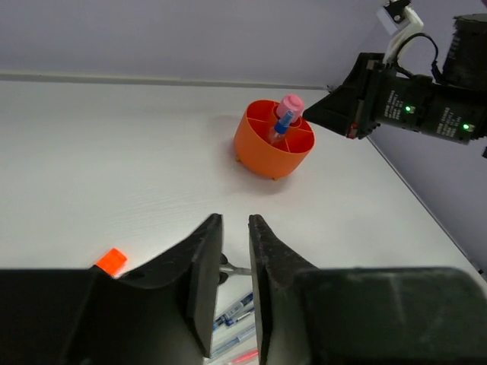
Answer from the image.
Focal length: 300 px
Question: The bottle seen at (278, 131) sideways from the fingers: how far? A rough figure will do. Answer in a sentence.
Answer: It comes to 6 centimeters right.

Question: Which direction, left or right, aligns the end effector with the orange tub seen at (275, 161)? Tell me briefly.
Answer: Right, judging by the image.

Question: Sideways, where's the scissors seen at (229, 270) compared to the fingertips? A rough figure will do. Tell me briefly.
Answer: Just about 2 centimeters left.

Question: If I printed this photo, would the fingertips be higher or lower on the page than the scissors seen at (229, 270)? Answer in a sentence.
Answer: The fingertips are higher in the photo.

